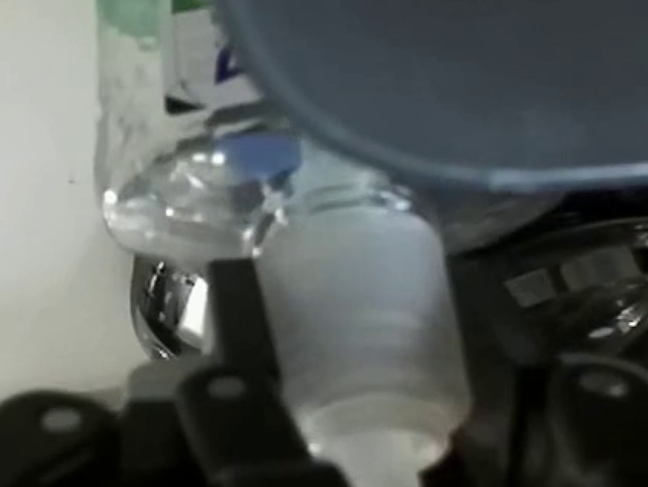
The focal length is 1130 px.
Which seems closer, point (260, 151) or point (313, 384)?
point (313, 384)

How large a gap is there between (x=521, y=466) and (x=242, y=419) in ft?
0.134

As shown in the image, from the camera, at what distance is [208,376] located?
129mm

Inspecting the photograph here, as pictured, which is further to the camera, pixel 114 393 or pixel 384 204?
pixel 114 393

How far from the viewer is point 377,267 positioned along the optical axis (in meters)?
0.157

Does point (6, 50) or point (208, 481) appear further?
point (6, 50)

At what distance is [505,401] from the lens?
146 millimetres

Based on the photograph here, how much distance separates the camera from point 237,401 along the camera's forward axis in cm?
12.5

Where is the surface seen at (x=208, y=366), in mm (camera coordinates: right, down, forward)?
(-14, 14, 133)

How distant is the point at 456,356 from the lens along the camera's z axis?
15.5 cm

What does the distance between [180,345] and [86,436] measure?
27.9cm

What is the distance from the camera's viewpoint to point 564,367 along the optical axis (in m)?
0.138

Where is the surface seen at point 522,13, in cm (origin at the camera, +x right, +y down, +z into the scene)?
(2.0, -2.4, 12.0)

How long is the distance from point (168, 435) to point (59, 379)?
354mm

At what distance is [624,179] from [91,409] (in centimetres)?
5.9

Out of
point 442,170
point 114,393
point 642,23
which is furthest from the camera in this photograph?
point 114,393

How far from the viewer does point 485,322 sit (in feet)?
0.509

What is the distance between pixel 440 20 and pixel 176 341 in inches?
11.44

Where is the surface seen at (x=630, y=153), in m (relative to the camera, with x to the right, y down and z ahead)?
(0.029, -0.009, 0.115)

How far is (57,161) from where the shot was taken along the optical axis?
0.340 metres

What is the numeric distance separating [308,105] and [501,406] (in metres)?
0.071

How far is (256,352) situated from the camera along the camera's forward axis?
0.140 m

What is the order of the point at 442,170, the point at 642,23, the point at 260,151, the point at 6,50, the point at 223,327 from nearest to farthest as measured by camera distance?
the point at 442,170, the point at 642,23, the point at 223,327, the point at 260,151, the point at 6,50
